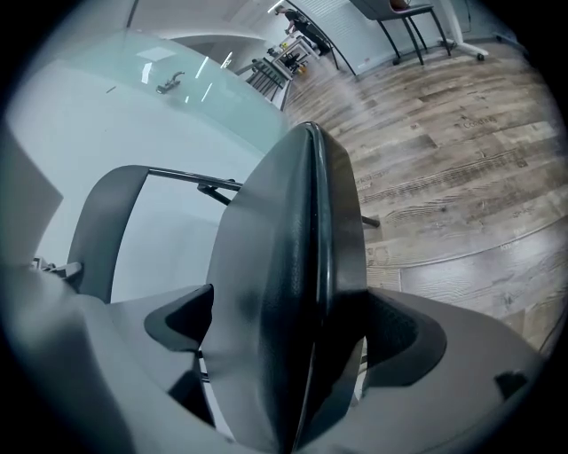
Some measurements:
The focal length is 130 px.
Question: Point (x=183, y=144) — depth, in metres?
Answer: about 0.591 m

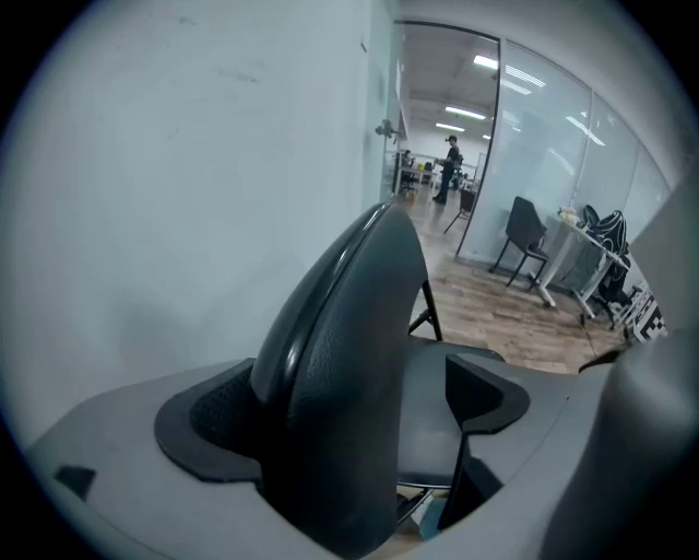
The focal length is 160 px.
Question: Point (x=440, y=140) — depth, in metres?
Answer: about 3.551 m

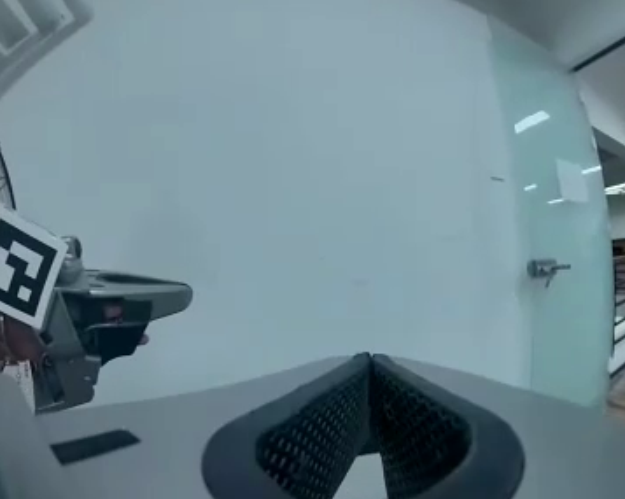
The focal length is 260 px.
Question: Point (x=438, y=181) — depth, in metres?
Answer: about 0.918 m

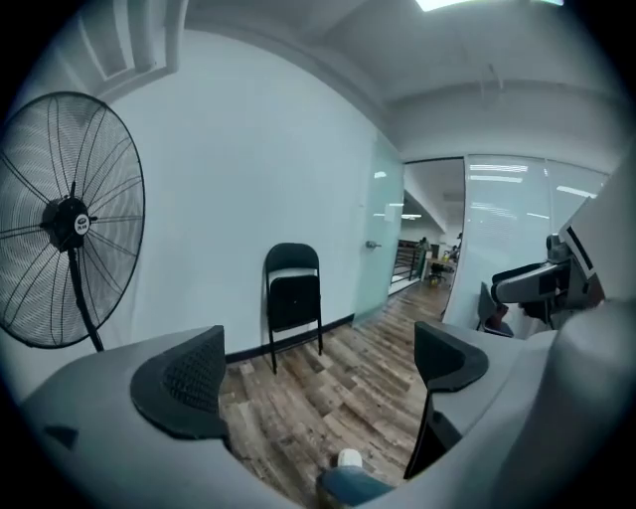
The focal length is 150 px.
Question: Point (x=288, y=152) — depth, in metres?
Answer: about 0.962 m

